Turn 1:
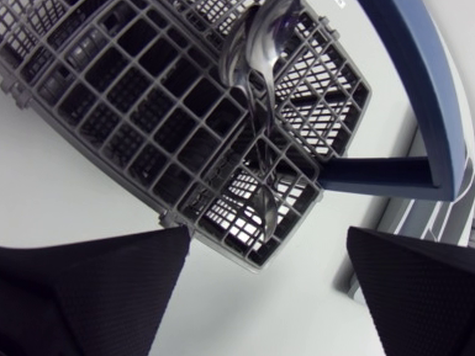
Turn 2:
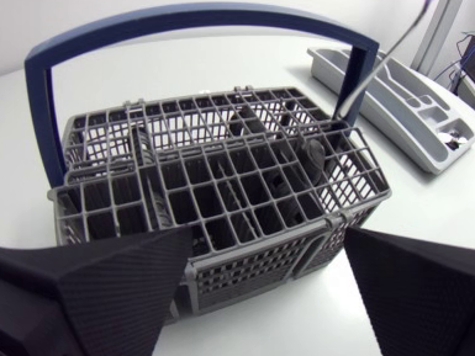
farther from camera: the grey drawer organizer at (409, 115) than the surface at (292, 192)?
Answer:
yes
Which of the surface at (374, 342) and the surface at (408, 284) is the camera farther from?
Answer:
surface at (374, 342)
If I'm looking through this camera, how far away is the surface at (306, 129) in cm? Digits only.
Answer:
20.9
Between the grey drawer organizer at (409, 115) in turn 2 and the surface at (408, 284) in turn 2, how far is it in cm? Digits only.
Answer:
49.2
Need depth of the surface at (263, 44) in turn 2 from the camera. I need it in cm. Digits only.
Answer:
64.5
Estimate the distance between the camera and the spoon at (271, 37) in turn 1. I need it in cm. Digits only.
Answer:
9.6
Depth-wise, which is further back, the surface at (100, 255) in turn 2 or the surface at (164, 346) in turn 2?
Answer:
surface at (164, 346) in turn 2
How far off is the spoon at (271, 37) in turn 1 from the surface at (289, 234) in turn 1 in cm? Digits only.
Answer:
10.7
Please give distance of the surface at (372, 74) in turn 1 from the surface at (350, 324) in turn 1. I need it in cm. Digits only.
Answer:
39.1
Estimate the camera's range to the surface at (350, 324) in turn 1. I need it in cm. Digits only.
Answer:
38.5
